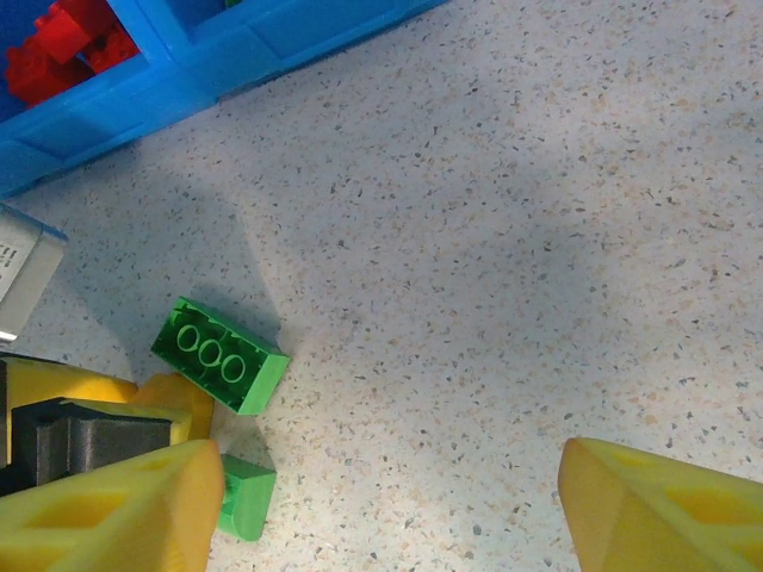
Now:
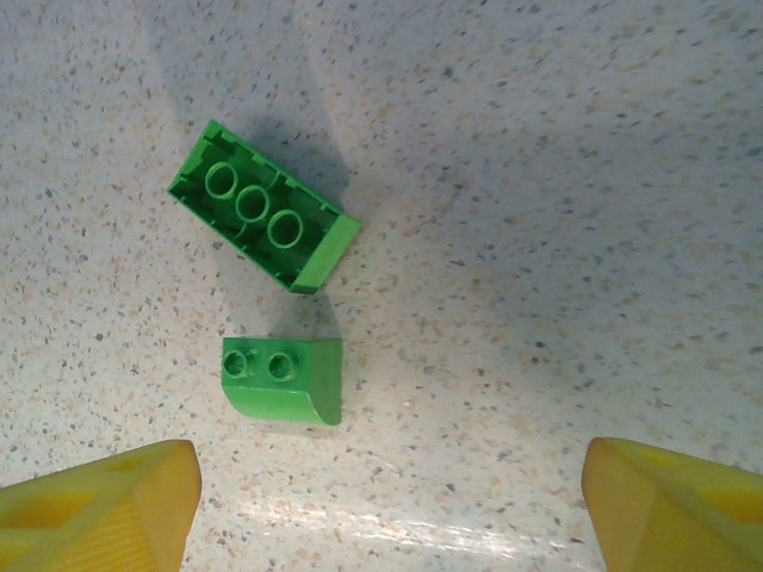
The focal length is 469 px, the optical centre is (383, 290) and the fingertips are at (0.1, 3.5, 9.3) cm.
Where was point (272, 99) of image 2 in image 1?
[225, 272]
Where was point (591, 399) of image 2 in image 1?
[464, 469]
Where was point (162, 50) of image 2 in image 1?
[148, 245]
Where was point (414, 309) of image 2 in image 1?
[333, 415]
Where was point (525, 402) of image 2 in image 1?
[418, 478]
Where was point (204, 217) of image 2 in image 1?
[176, 366]
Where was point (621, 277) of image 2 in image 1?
[472, 374]
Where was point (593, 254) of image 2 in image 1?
[450, 360]
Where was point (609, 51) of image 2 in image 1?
[442, 220]
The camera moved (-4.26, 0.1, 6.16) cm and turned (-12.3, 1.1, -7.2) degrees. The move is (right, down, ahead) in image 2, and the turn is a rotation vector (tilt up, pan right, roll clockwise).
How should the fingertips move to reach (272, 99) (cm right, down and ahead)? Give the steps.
Same point in image 1: (225, 272)
Lens distortion: small
Corrected for the turn = (225, 272) rotated by (12.3, -1.1, 7.2) degrees = (219, 147)
Disparity in x = 219 - 272 = -53 px
Pixels from centre = 219 - 383 = -164 px
Depth = (focal length * move right - pixels from centre * move ahead) / disparity = (469 * (-4.26) - (-164) * 6.16) / (-53) = (-1997.94 - (-1010.24)) / (-53) = -987.7 / (-53) = 18.6 cm
Right of the camera = (x - centre x) * depth / focal length = (272 - 383) * 18.6 / 469 = -4.4 cm
Down from the camera = (y - centre y) * depth / focal length = (99 - 290) * 18.6 / 469 = -7.6 cm
From the fingertips = (right, down, depth) - fingertips = (-4.4, -7.6, 18.6) - (0.1, 3.5, 9.3) = (-4.5, -11.1, 9.3) cm
Between the fingers? no
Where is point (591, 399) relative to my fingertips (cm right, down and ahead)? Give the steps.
Same point in image 1: (464, 469)
Lens distortion: small
Corrected for the turn = (464, 469) rotated by (12.3, -1.1, 7.2) degrees = (435, 368)
Disparity in x = 435 - 591 = -156 px
Pixels from centre = 435 - 383 = 52 px
Depth = (focal length * move right - pixels from centre * move ahead) / disparity = (469 * (-4.26) - 52 * 6.16) / (-156) = (-1997.94 - 320.32) / (-156) = -2318.26 / (-156) = 14.9 cm
Right of the camera = (x - centre x) * depth / focal length = (591 - 383) * 14.9 / 469 = 6.6 cm
Down from the camera = (y - centre y) * depth / focal length = (399 - 290) * 14.9 / 469 = 3.5 cm
From the fingertips = (right, down, depth) - fingertips = (6.6, 3.5, 14.9) - (0.1, 3.5, 9.3) = (6.5, 0.0, 5.6) cm
Between the fingers? no
